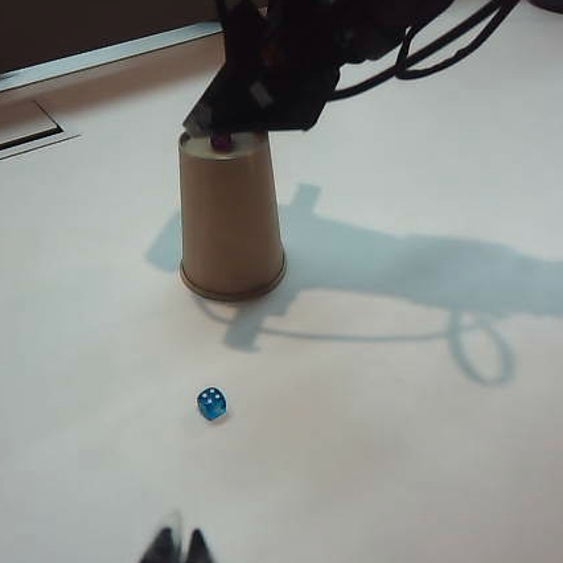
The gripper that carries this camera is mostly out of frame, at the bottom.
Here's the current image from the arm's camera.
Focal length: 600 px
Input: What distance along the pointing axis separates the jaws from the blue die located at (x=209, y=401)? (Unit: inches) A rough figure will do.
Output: 7
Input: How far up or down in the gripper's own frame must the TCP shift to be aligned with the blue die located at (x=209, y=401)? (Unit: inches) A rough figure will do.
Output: down 4
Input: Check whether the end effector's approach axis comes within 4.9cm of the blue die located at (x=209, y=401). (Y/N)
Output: N
